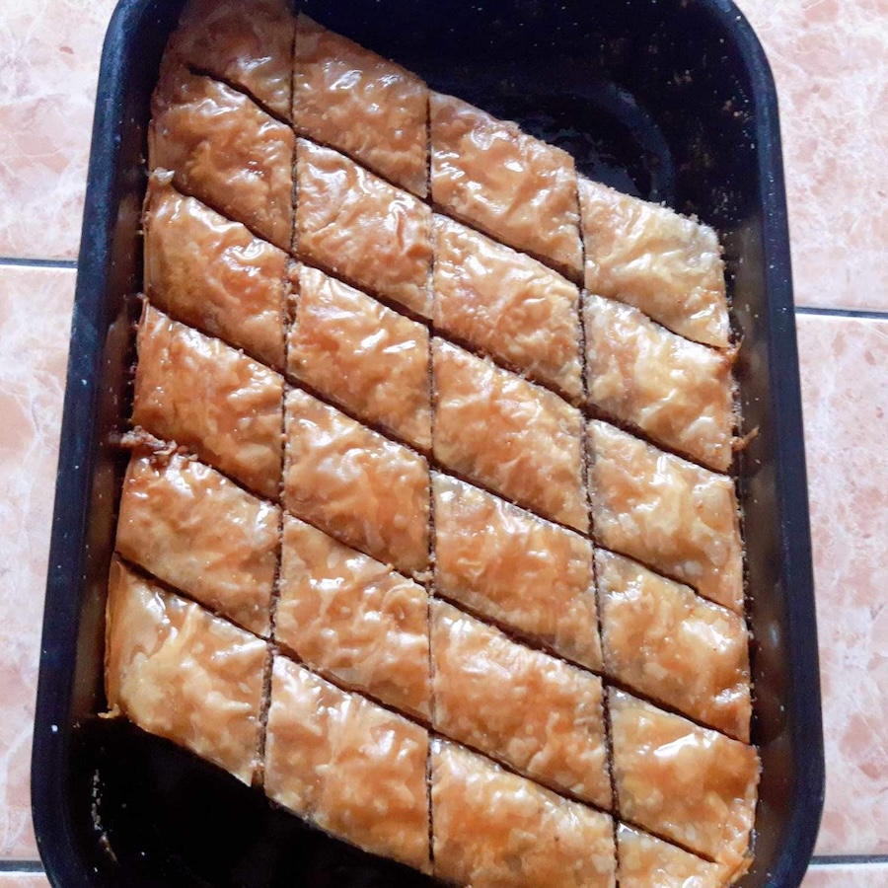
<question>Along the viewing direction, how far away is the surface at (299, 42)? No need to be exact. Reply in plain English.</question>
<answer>The distance between the lens and the surface at (299, 42) is 22 inches.</answer>
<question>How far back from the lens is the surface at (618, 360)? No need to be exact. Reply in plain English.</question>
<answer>The z-distance from the camera to the surface at (618, 360) is 21 inches.</answer>
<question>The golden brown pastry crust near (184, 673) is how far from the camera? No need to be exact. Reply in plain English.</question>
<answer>The distance from the camera to the golden brown pastry crust near (184, 673) is 19 inches.</answer>
